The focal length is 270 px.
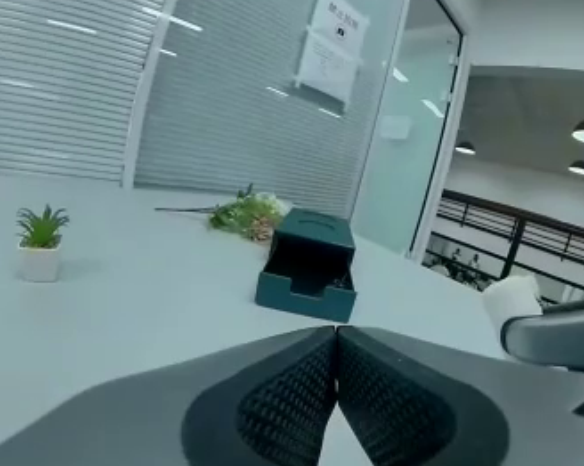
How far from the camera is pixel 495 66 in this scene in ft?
5.559

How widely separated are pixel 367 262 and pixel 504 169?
12.916ft

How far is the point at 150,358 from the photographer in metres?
0.242

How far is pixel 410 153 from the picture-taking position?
1.804 m

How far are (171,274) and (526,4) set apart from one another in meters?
3.226

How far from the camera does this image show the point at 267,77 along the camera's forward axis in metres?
0.949

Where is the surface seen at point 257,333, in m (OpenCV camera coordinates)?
(-0.042, 0.119, 0.315)

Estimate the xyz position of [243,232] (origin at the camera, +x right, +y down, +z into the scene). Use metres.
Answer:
(-0.112, -0.001, 0.617)

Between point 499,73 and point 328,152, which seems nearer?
point 328,152

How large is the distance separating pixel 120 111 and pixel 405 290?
91.8 centimetres

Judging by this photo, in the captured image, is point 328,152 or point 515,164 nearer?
point 328,152

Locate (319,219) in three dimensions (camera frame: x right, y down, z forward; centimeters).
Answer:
(6.4, -3.1, 63.2)

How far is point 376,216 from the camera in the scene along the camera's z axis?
70.18 inches

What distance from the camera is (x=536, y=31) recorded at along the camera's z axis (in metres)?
1.332

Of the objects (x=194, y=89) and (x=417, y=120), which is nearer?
(x=194, y=89)

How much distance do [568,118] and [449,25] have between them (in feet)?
7.751

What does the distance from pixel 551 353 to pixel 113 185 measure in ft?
3.218

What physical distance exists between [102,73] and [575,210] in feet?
14.958

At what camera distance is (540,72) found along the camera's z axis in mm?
1435

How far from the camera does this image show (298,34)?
939 mm

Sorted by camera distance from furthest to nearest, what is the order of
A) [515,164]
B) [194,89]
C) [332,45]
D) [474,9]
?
1. [515,164]
2. [474,9]
3. [332,45]
4. [194,89]

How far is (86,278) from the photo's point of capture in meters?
0.324

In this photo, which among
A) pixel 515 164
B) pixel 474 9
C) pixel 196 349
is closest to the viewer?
pixel 196 349
